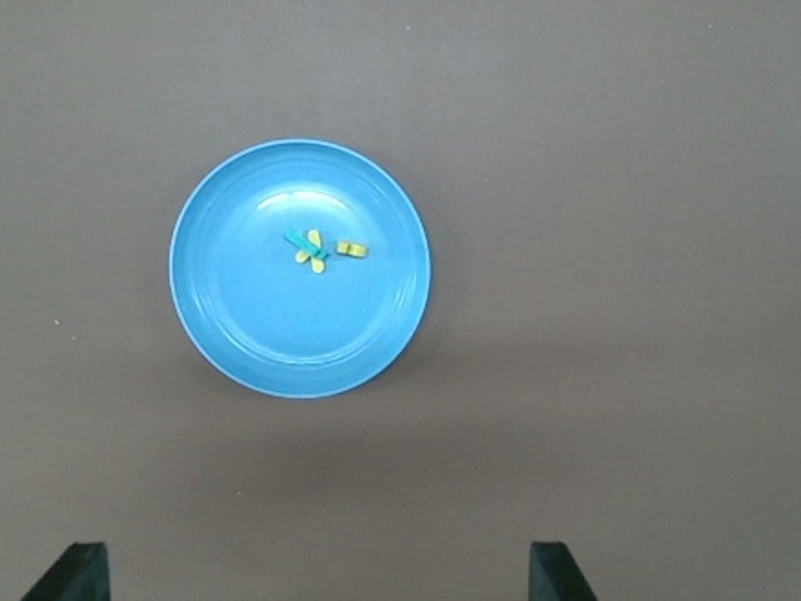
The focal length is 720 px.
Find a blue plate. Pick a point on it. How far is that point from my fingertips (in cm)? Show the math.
Where the fingertips would meet: pixel (321, 558), depth ≈ 16.4 cm
Blue plate: pixel (290, 330), depth ≈ 56.3 cm
Forward = object depth − fingertip depth = 56.3 − 16.4 = 39.9 cm
Right of the fingertips ≈ -5.0 cm
Down from the fingertips ≈ -2.9 cm
Distance = √(forward² + right² + down²) = √(39.9² + (-5.0)² + (-2.9)²) = 40.3 cm
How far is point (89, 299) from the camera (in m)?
0.569
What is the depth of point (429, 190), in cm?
55.9
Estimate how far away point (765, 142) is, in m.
0.555
